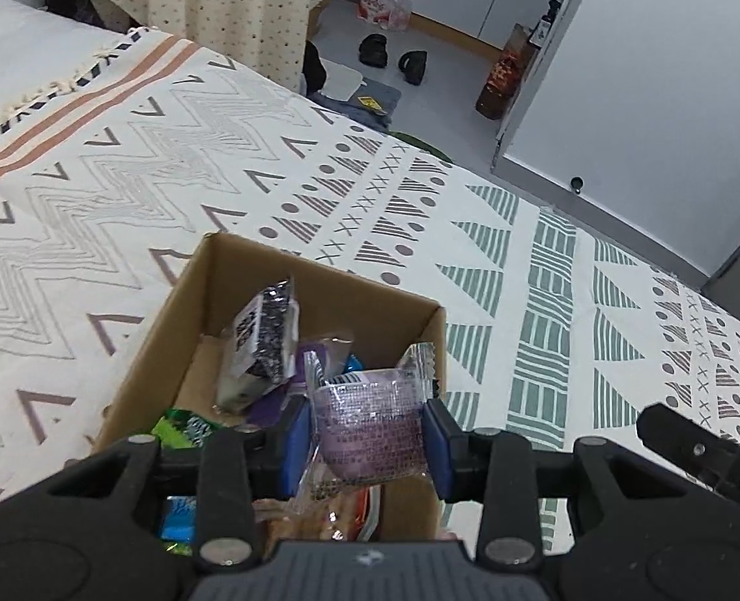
When you look at this photo, can you tell me which of the two, the spot at pixel [621, 264] or the spot at pixel [42, 196], is positioned farther away from the camera that took it?
Answer:
The spot at pixel [621, 264].
Find the real distance, not the image one, between the spot at pixel [621, 264] and the spot at pixel [232, 339]. Give it in centimeters.
Answer:
About 49.9 cm.
Please verify whether the lens is less than 50 cm from the spot at pixel [82, 395]. True or false?
Answer:
True.
